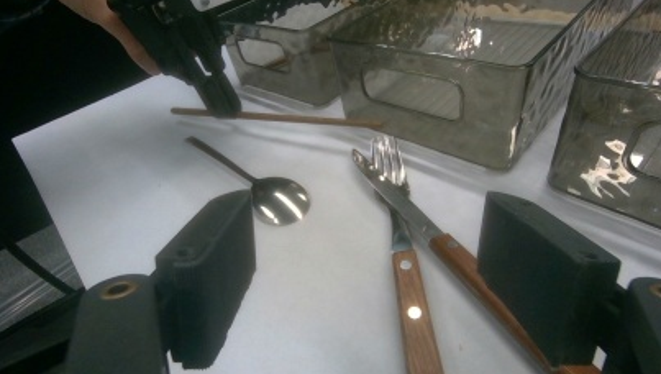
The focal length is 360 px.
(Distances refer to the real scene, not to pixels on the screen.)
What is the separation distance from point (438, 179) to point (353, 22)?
151mm

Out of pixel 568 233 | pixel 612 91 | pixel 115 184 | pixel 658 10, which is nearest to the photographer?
pixel 568 233

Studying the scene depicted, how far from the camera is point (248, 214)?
8.8cm

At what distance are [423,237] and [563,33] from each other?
0.481 feet

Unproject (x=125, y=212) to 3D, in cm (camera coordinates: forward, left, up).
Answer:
(29.2, 16.7, -2.1)

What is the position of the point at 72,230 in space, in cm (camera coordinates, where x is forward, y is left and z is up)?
(28.8, 20.8, -3.5)

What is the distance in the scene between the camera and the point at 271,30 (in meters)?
0.33

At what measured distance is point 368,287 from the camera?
0.645 ft

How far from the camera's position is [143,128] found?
0.40 meters

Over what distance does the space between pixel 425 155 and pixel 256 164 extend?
14.0 cm

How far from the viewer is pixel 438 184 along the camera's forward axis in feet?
0.80

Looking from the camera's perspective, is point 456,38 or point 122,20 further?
point 456,38

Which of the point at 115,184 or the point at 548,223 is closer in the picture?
the point at 548,223

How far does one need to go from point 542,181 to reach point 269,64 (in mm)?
272

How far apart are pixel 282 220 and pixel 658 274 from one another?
20.8 centimetres

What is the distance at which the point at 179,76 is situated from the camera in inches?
11.84

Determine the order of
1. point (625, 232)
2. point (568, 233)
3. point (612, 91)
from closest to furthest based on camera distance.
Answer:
point (568, 233)
point (612, 91)
point (625, 232)

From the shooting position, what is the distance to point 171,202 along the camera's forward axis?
0.948 ft

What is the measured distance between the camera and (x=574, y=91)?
0.578 feet

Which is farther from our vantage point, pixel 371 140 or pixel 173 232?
pixel 371 140

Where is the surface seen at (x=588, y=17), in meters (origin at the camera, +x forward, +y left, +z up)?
(0.233, -0.171, 0.113)

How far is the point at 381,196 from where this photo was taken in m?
0.24

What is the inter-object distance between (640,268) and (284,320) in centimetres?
18.2
